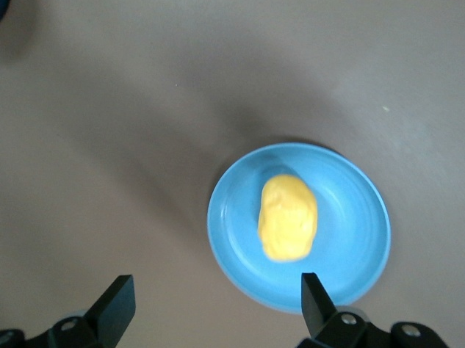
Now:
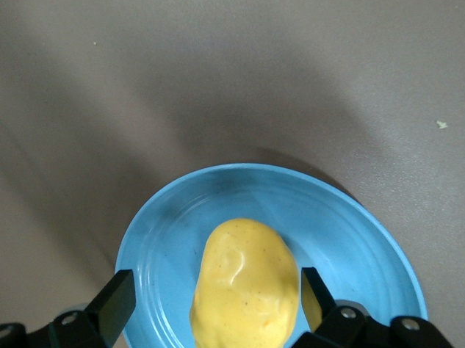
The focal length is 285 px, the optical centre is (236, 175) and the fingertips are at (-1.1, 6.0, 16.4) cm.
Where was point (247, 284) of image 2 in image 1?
[288, 206]
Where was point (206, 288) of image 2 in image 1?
[267, 212]
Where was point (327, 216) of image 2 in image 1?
[329, 169]
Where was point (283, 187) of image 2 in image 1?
[301, 155]
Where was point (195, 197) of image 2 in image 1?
[249, 169]
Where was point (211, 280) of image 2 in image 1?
[269, 207]
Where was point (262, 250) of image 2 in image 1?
[294, 189]
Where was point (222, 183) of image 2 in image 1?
[265, 158]
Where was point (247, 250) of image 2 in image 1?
[286, 190]
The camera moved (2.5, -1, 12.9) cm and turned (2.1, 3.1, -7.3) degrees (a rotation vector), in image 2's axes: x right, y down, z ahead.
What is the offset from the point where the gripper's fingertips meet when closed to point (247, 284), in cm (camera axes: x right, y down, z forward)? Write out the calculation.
Match in image 1: (288, 206)
Lens distortion: small
Corrected for the turn = (288, 206) rotated by (-2.1, -3.1, 7.3) degrees = (267, 222)
Shift in y = 222 - 284 = -62 px
Pixels from centre = 222 - 175 = 47 px
Depth = (focal length * move down - pixels from centre * move ahead) / shift = (285 * (-1) - 47 * 12.9) / (-62) = (-285 - 606.3) / (-62) = -891.3 / (-62) = 14.4 cm
Right of the camera = (x - centre x) * depth / focal length = (247 - 236) * 14.4 / 285 = 0.6 cm
Down from the camera = (y - centre y) * depth / focal length = (284 - 175) * 14.4 / 285 = 5.5 cm
Offset = (right, down, depth) - fingertips = (0.6, 5.5, 14.4) - (-1.1, 6.0, 16.4) = (1.7, -0.5, -2.0) cm
Between the fingers? yes
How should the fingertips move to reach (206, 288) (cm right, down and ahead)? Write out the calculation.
Match in image 1: (267, 212)
Lens distortion: small
Corrected for the turn = (267, 212) rotated by (-2.1, -3.1, 7.3) degrees = (246, 225)
Shift in y = 225 - 288 = -63 px
Pixels from centre = 225 - 175 = 50 px
Depth = (focal length * move down - pixels from centre * move ahead) / shift = (285 * (-1) - 50 * 12.9) / (-63) = (-285 - 645) / (-63) = -930 / (-63) = 14.8 cm
Right of the camera = (x - centre x) * depth / focal length = (206 - 236) * 14.8 / 285 = -1.6 cm
Down from the camera = (y - centre y) * depth / focal length = (288 - 175) * 14.8 / 285 = 5.9 cm
Offset = (right, down, depth) - fingertips = (-1.6, 5.9, 14.8) - (-1.1, 6.0, 16.4) = (-0.5, -0.1, -1.6) cm
Between the fingers? yes
